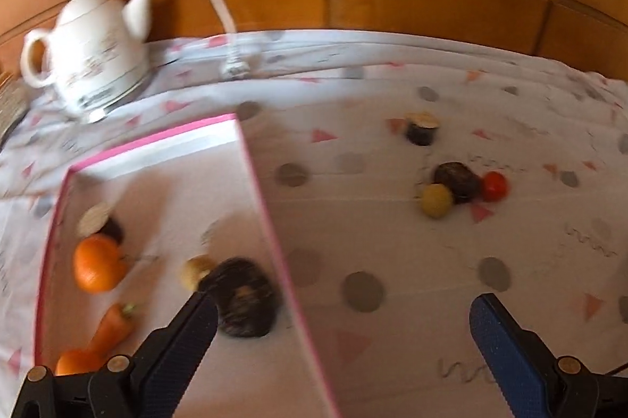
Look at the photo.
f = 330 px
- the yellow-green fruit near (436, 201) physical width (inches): 1.1
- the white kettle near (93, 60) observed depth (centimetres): 29.8
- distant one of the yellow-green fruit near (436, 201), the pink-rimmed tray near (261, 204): yellow-green fruit
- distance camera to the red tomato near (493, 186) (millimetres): 269
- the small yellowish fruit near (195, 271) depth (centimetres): 18.7
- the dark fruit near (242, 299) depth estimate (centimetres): 17.2
